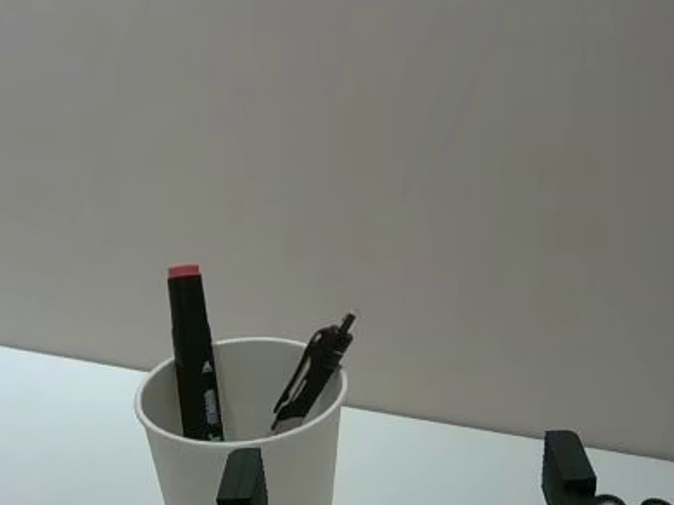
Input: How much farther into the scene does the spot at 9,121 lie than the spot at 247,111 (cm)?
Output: 6.9 centimetres
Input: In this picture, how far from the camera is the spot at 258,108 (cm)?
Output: 42.1 centimetres
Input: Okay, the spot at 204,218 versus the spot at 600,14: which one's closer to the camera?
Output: the spot at 600,14
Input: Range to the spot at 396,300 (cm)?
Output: 43.0 centimetres
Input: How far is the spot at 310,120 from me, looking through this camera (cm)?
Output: 41.1 centimetres
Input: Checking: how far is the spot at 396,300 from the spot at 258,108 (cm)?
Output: 14.6 centimetres
